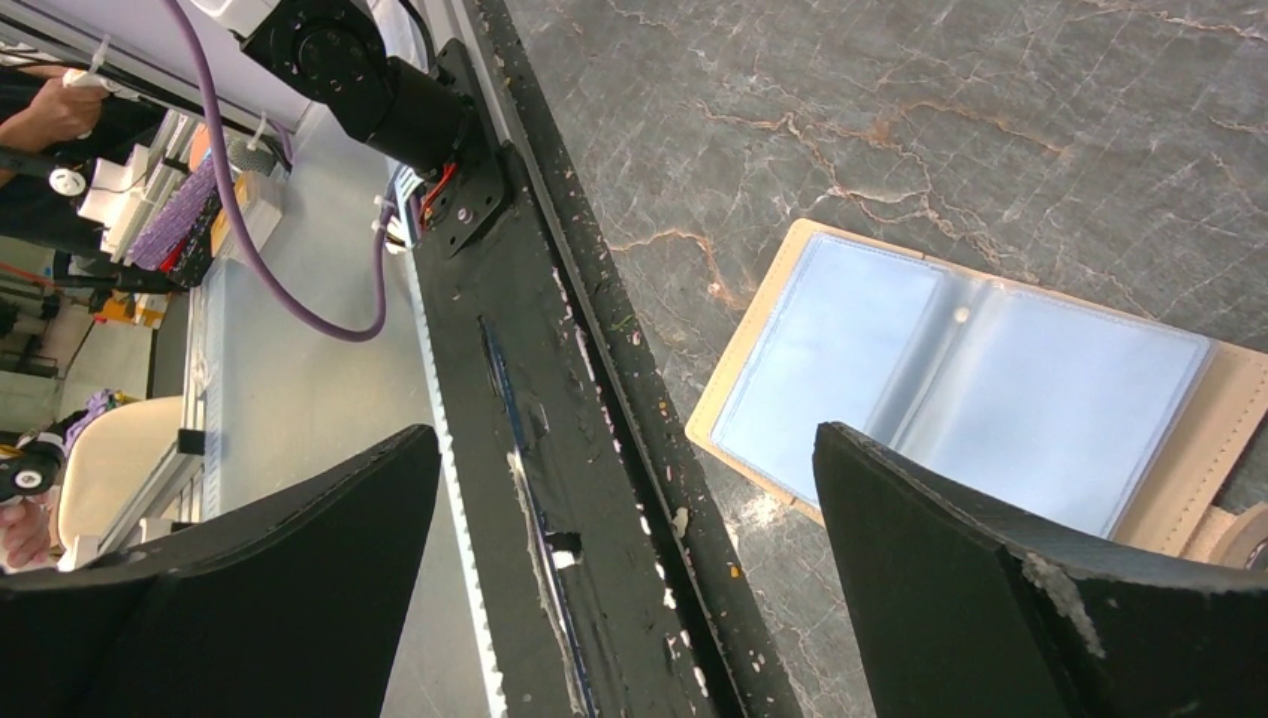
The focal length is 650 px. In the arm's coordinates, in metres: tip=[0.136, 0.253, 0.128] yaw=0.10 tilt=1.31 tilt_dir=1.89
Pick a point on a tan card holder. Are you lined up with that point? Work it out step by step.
Tan card holder: at (1217, 422)
Spot straight below the gripper: (833, 492)
Gap right in the image ≈ 0.110 m
Gap up in the image ≈ 0.008 m
Image right, in the arm's axes = (cos(yaw), sin(yaw)) = (cos(0.10), sin(0.10)) = (0.995, 0.100)
Image up, in the arm's axes = (-sin(yaw), cos(yaw)) = (-0.100, 0.995)
Move = gap right · image right + gap up · image up = 0.110 · (0.995, 0.100) + 0.008 · (-0.100, 0.995) = (0.109, 0.019) m
New position = tip + move = (0.136, 0.253) + (0.109, 0.019) = (0.245, 0.272) m
Length of the move = √(0.109² + 0.019²) = 0.111 m
Lined up (within 0.02 m)? 0.111 ≥ 0.02, so no
